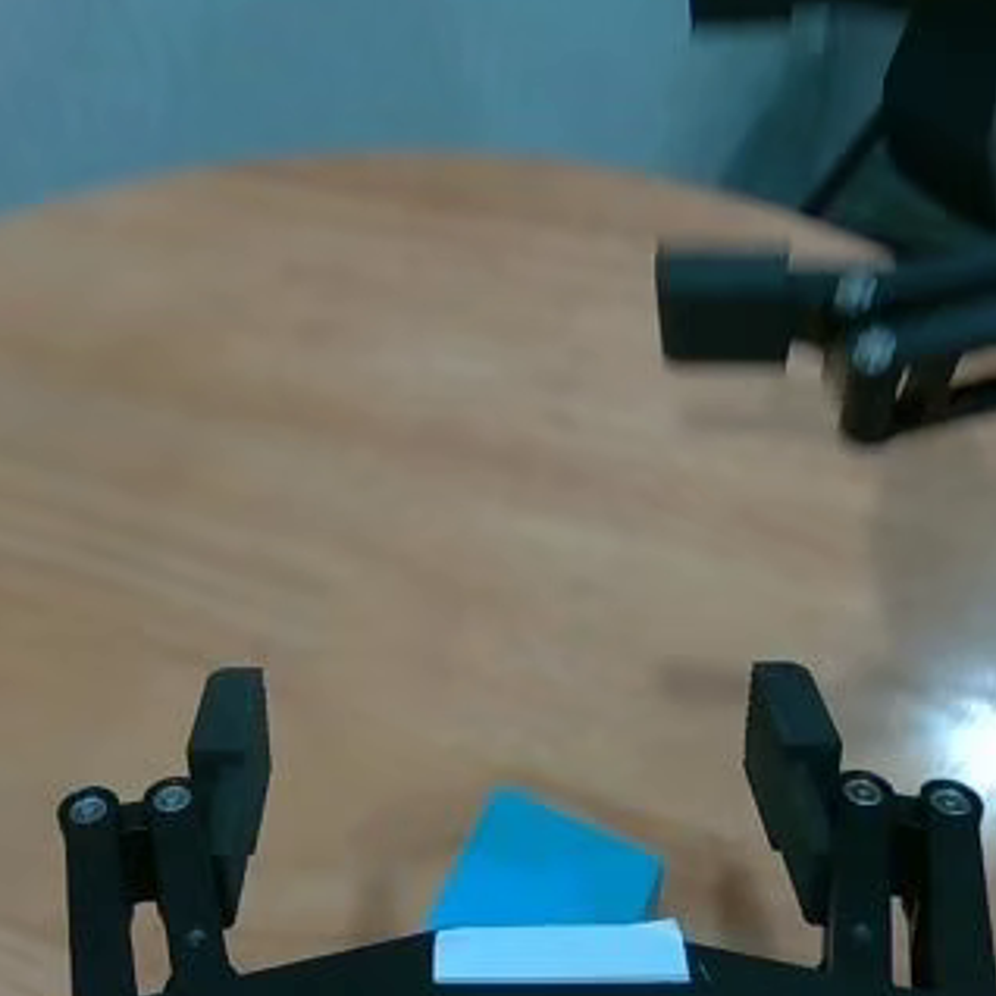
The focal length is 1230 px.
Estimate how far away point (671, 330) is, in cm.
17.1
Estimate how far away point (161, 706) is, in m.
0.321
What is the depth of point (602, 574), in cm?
33.5
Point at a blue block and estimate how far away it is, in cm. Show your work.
Pixel: (540, 862)
Endpoints: (459, 860), (650, 853)
Size in the image = sqrt((650 - 459)^2 + (860 - 853)^2) = 191 px
True size: about 3.0 cm
Distance = focal length * true size / size in the image = 1230 * 3.0 / 191 = 19.3 cm
